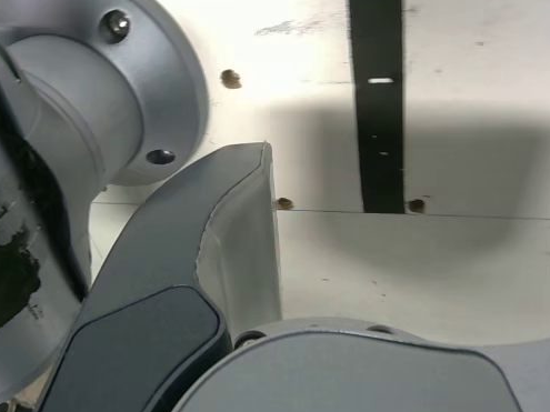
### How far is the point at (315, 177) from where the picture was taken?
20.7cm

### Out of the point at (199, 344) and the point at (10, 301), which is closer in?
the point at (199, 344)

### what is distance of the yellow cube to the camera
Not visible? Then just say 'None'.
None

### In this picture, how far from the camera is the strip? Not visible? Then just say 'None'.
16.7cm

